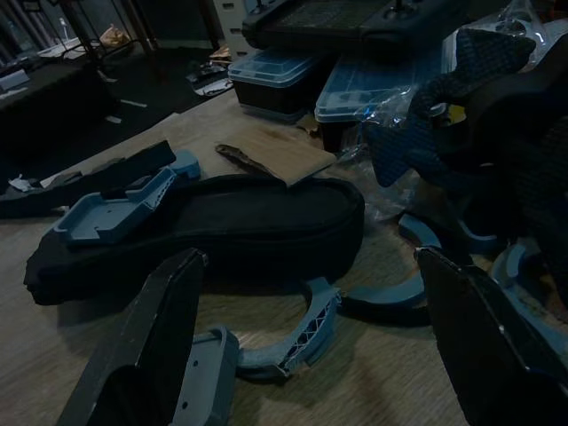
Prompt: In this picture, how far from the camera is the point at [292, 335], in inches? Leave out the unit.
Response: 6.5

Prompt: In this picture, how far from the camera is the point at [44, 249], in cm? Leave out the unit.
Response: 23.1

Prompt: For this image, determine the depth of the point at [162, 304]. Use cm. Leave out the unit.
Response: 7.6

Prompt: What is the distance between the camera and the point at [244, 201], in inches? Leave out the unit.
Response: 9.1

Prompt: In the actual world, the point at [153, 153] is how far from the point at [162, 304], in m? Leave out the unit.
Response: 0.215

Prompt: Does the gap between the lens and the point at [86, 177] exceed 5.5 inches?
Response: yep

